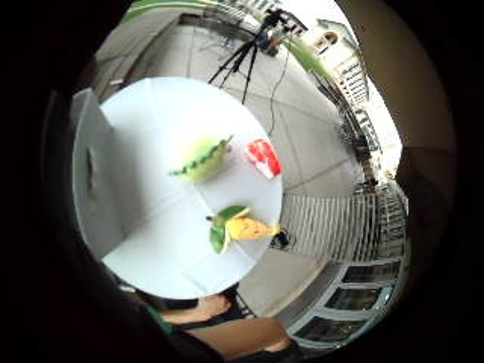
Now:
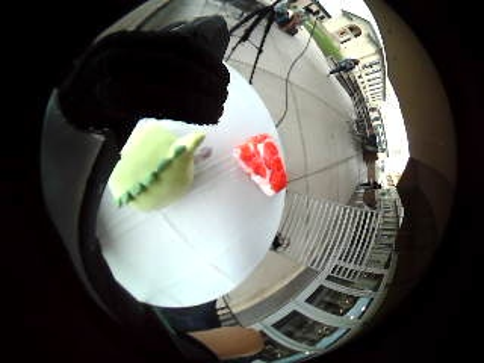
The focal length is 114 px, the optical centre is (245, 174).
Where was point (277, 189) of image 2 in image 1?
[274, 172]
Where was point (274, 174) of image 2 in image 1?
[270, 160]
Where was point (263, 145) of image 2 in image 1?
[261, 143]
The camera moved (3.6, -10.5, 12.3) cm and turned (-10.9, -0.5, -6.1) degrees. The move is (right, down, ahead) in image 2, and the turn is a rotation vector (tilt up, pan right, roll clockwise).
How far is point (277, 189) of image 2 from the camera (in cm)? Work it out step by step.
Match in image 1: (274, 172)
Lens distortion: small
Corrected for the turn = (274, 172) rotated by (10.9, 0.5, 6.1) degrees = (277, 153)
Parallax in y = 153 - 189 = -36 px
Pixels from centre = 153 - 174 = -21 px
Depth = (focal length · move down - pixels from centre · move ahead) / parallax = (114 · (-10.5) - (-21) · 12.3) / (-36) = (-1197 - (-258.3)) / (-36) = -938.7 / (-36) = 26.1 cm
